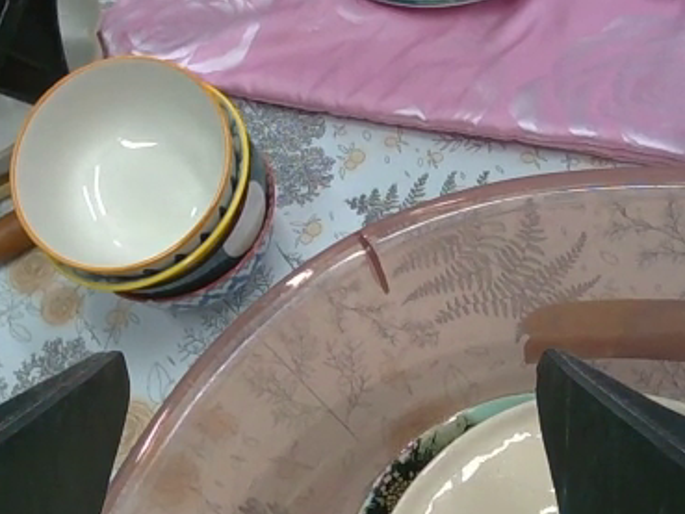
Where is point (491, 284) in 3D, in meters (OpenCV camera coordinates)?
(0.057, 0.011, 0.279)

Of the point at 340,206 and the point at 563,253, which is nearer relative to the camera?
the point at 563,253

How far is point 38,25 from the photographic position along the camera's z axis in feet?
1.374

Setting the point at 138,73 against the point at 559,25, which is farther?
the point at 559,25

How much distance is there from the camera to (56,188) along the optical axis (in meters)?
0.369

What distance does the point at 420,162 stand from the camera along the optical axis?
468mm

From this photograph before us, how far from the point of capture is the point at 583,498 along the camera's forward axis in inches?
4.74

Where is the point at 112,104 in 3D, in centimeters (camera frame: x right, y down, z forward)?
(-11.9, -7.9, 37.8)

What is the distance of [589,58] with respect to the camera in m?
0.468

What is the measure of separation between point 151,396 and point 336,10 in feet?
0.980

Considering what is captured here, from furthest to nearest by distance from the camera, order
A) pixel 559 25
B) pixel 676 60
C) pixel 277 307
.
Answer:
pixel 559 25 > pixel 676 60 > pixel 277 307

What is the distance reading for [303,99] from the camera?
1.624 ft

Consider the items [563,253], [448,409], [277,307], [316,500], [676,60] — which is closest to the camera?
[277,307]

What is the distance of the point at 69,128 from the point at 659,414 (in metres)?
0.340

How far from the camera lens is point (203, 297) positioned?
1.274 ft

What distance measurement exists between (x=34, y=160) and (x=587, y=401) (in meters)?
0.323

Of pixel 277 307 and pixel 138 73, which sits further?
pixel 138 73

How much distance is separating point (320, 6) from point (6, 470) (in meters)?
0.483

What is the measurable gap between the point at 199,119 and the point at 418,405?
0.176 m

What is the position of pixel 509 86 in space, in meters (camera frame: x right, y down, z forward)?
(0.104, -0.106, 0.458)

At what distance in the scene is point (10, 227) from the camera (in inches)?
18.82

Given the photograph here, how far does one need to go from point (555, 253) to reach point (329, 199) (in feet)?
0.717

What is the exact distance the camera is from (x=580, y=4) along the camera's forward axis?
0.494 meters
